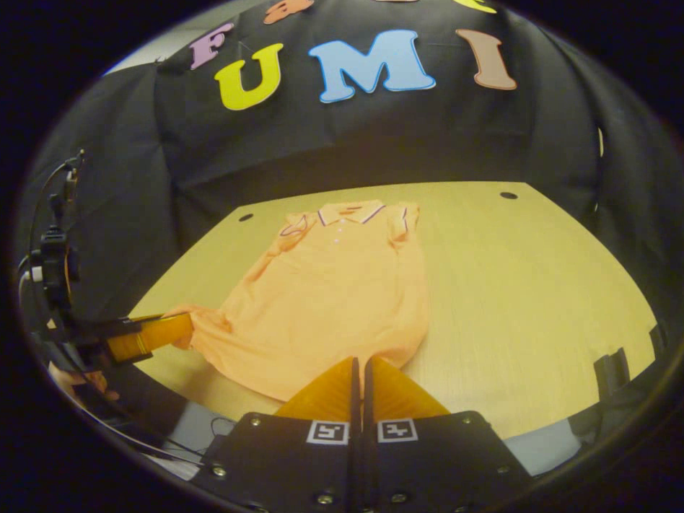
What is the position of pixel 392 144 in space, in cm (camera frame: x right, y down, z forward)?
(14.8, -38.9, 61.2)

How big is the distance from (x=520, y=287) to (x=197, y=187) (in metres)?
1.12

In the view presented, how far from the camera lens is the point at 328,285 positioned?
1.192 feet

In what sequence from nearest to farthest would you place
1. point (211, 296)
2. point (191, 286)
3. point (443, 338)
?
point (443, 338), point (211, 296), point (191, 286)

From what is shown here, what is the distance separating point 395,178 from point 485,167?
31.2 centimetres

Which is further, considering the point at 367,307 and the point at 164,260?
the point at 164,260

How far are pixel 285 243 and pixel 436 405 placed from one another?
17.26 inches

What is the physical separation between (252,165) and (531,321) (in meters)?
0.91

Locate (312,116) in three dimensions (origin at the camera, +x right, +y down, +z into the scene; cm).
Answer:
(-10.3, -49.8, 59.2)

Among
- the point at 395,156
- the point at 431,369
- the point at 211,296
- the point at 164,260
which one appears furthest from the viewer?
the point at 164,260

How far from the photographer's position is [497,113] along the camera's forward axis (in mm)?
439

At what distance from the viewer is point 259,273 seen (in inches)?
16.52

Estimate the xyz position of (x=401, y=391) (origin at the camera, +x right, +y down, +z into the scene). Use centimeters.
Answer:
(2.9, 7.7, 9.4)

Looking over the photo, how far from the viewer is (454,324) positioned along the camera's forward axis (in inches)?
10.02

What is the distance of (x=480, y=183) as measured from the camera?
2.013 ft

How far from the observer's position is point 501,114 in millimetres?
436

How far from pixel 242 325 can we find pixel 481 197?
0.66 meters

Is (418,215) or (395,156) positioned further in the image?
(395,156)

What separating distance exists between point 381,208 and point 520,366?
479 mm

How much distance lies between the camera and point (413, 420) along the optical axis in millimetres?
62

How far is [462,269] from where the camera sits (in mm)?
329

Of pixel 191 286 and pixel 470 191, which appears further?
pixel 470 191

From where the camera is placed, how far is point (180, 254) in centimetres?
90.7
